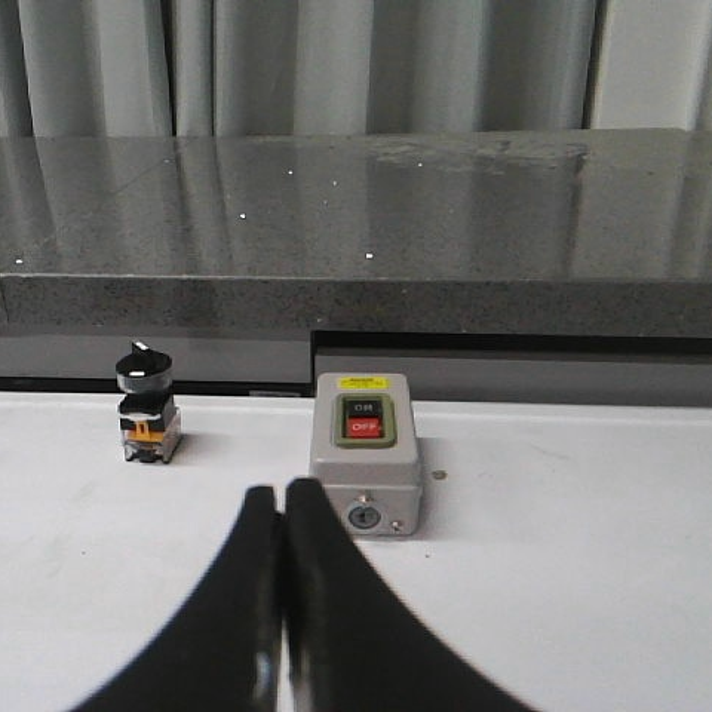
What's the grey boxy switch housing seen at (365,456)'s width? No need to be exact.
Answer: 0.06 meters
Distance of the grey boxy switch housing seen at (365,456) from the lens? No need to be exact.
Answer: 0.38 meters
